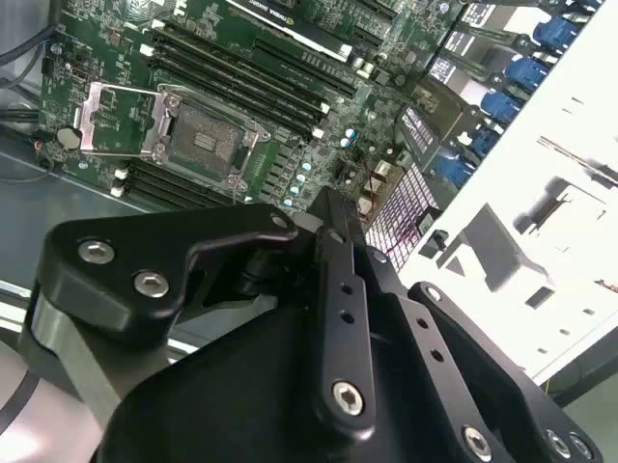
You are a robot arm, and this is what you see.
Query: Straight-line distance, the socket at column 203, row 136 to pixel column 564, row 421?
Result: about 32.5 centimetres
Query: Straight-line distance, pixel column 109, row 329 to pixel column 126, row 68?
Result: about 31.5 centimetres
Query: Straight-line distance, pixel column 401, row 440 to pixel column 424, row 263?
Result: about 16.7 centimetres
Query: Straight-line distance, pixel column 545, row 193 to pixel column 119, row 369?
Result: about 41.4 centimetres
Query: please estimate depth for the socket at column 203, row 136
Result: about 34.2 centimetres
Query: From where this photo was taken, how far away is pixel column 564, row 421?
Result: about 8.3 centimetres
